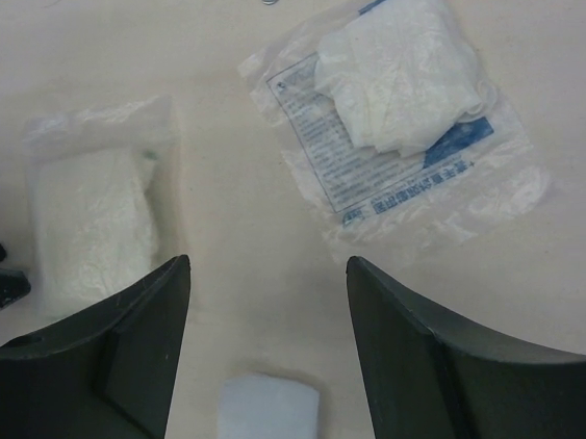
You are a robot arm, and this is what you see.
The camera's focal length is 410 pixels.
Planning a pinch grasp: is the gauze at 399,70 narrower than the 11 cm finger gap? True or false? true
